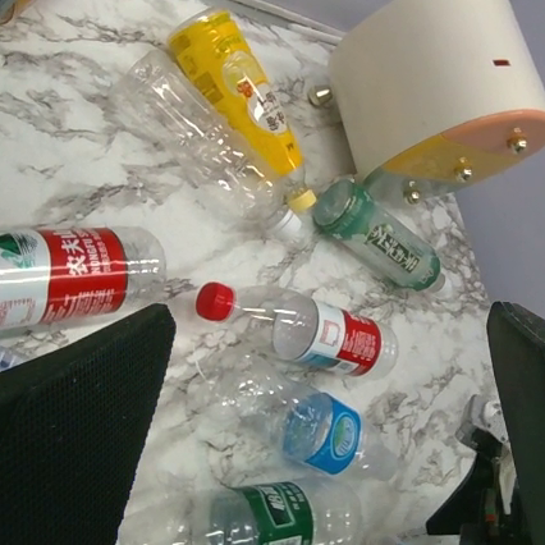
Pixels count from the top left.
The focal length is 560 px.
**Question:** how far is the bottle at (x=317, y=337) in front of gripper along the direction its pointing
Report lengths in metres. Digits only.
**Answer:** 0.180

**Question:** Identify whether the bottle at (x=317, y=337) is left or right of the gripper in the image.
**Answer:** left

